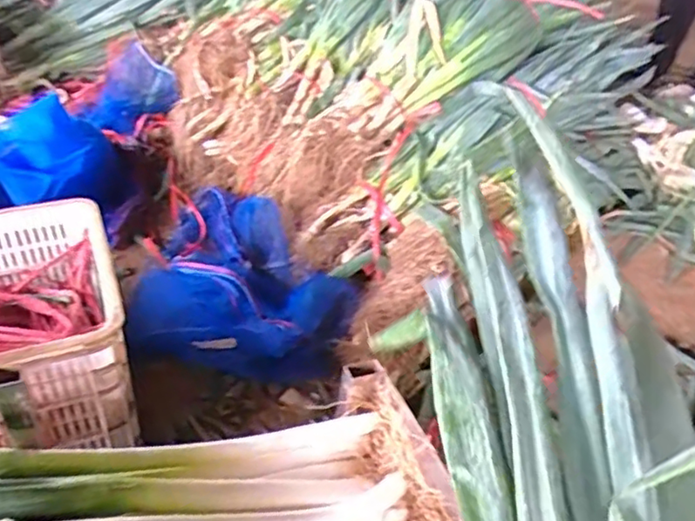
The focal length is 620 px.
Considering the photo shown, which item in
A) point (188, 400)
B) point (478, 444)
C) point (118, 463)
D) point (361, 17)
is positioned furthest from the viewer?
point (361, 17)

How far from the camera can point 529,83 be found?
1.367 metres

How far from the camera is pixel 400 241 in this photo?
1.216 m

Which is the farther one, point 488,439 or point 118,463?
point 118,463

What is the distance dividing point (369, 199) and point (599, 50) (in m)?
0.654

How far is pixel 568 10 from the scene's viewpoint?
1452 millimetres

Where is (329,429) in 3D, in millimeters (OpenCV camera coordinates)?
(-20, 182, 665)

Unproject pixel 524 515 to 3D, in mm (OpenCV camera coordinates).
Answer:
(109, 158, 389)

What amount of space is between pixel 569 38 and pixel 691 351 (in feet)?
2.462

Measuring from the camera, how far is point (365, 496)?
2.003 feet

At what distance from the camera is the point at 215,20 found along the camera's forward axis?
1.620m

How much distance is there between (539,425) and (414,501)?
236 mm

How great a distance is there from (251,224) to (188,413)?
0.442m

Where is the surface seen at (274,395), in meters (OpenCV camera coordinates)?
(-0.124, 0.228, 1.046)

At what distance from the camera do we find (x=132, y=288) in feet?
4.009

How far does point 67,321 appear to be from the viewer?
0.933m

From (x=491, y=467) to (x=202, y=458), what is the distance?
311 mm

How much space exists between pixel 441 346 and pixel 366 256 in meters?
0.720

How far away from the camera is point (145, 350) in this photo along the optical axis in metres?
1.084

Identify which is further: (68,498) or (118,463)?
(118,463)

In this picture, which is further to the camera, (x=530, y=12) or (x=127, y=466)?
(x=530, y=12)

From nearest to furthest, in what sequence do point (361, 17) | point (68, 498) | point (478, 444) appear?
point (478, 444)
point (68, 498)
point (361, 17)

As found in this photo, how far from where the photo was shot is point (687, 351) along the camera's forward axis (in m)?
1.235
